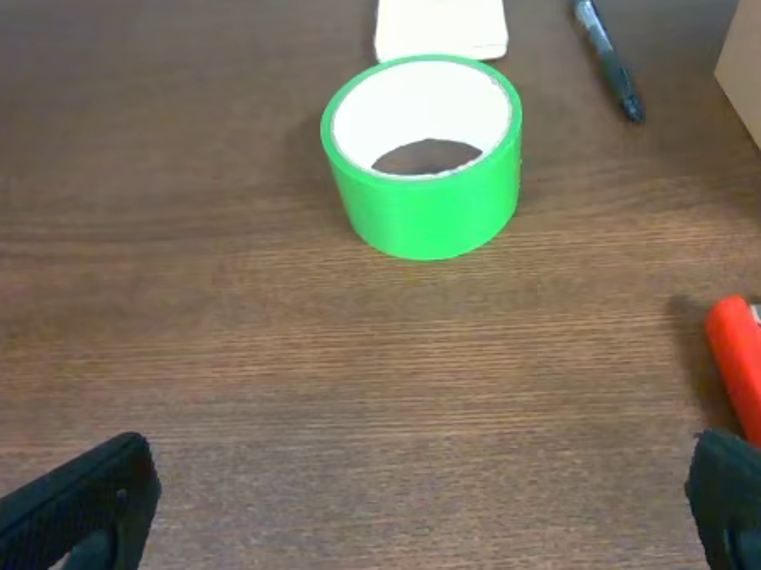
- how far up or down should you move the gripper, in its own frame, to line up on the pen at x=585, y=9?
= Up by 6.6 centimetres
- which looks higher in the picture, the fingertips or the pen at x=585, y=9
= The pen at x=585, y=9
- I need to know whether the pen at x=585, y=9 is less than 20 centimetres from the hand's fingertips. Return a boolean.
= False
